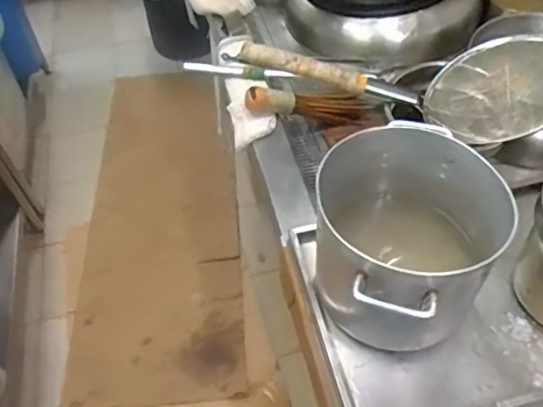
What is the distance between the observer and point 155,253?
180.3 cm

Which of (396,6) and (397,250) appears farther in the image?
(396,6)

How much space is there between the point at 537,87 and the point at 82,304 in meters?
1.435

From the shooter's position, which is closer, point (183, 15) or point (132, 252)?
point (132, 252)

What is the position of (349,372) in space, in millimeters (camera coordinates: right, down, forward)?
(120, 260, 805)

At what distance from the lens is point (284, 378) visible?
160.0cm

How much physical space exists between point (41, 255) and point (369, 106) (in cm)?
130.3

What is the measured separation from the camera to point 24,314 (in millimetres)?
1734

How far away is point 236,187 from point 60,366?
83.2 centimetres

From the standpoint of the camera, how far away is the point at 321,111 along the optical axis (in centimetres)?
121.1

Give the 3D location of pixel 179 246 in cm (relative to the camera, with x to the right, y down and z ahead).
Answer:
(-32.2, 14.9, 183.2)

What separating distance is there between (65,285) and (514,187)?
1411 mm

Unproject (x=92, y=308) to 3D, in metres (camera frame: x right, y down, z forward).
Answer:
(-0.572, 0.335, 1.678)

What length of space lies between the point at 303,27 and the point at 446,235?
963 mm

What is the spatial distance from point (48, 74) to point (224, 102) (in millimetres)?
1060

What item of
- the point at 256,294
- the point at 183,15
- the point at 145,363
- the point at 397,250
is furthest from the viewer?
the point at 183,15

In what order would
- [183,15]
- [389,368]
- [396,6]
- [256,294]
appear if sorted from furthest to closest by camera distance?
1. [183,15]
2. [256,294]
3. [396,6]
4. [389,368]

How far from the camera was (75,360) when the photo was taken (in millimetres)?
1624

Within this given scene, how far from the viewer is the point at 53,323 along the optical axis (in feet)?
5.506

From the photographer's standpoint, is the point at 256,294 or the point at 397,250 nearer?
the point at 397,250

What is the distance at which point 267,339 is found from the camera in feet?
5.409

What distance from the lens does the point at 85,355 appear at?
64.19 inches

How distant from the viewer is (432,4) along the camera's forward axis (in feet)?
4.352
